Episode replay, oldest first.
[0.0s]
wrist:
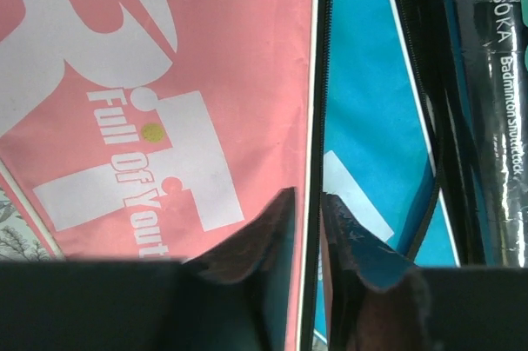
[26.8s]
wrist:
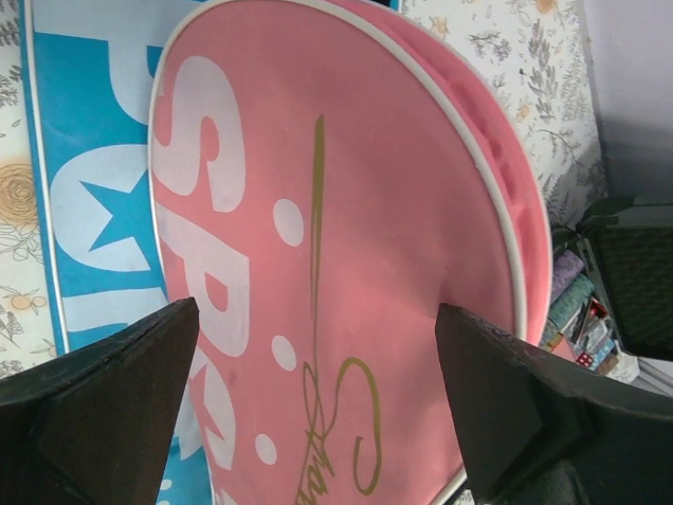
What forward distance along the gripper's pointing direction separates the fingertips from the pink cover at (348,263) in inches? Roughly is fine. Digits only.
1
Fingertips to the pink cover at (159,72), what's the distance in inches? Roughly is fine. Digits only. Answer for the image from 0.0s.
4
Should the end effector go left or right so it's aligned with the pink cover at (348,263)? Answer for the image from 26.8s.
right
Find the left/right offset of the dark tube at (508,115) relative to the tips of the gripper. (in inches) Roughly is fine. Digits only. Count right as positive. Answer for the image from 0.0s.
5
